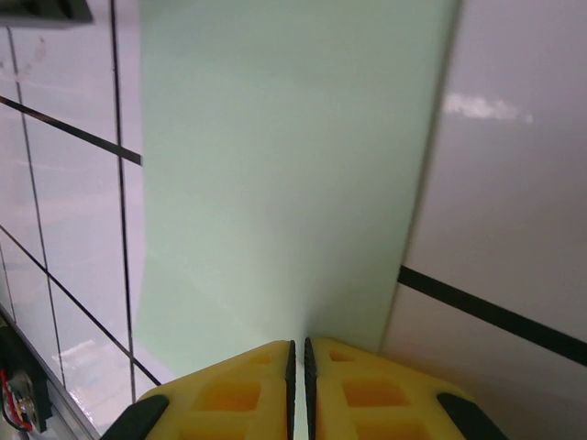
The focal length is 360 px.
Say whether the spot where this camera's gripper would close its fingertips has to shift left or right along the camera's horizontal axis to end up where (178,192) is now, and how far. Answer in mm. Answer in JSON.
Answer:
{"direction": "left", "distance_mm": 39}

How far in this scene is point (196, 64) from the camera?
0.099 metres

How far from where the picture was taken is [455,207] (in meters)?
0.065

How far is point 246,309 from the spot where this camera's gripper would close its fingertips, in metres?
0.025

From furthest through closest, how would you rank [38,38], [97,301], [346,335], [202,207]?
1. [97,301]
2. [38,38]
3. [202,207]
4. [346,335]

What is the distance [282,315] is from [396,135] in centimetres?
5.7

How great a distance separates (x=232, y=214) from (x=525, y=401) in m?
0.079

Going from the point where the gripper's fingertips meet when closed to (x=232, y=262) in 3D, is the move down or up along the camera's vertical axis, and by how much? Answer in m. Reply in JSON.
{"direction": "up", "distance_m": 0.023}

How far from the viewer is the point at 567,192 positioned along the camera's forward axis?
55 mm

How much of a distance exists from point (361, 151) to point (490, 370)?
0.049m

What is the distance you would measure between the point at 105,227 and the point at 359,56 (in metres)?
0.134

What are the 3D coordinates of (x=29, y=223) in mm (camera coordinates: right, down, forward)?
(-167, 0, 227)

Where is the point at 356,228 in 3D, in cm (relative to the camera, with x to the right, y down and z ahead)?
(1.4, 0.1, 7.9)

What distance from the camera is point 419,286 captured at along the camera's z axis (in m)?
0.073

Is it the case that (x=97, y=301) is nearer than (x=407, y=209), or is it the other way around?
(x=407, y=209)

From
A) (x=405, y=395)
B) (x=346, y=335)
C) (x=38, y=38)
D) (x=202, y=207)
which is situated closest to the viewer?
(x=405, y=395)

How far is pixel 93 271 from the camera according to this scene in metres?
0.180

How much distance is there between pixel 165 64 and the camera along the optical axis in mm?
107

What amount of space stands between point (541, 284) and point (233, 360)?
0.197 feet

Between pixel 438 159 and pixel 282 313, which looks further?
pixel 282 313

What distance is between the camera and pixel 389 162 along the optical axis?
0.233ft

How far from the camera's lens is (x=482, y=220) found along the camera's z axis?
0.063 metres

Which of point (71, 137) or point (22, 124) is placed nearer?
point (71, 137)

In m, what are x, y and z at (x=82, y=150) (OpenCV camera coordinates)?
(-0.092, -0.032, 0.156)

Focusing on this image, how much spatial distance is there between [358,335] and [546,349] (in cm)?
3.7

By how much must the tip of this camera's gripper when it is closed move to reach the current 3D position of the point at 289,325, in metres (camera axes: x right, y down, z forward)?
(-0.003, -0.006, 0.007)

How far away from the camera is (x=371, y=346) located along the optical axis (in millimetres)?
84
